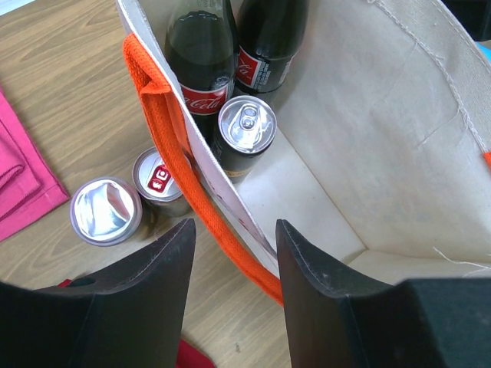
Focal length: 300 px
### Within 40mm, is the end effector aimed at the orange strap at [161, 106]?
No

### Sideways adjustment for the canvas bag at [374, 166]?
141mm right

### State the lateral offset of the dark can at [246, 129] with respect to the gripper tips.
6mm right

### How far ahead, along the approach direction, is the dark can at [246, 129] from the gripper fingers?
Approx. 130mm

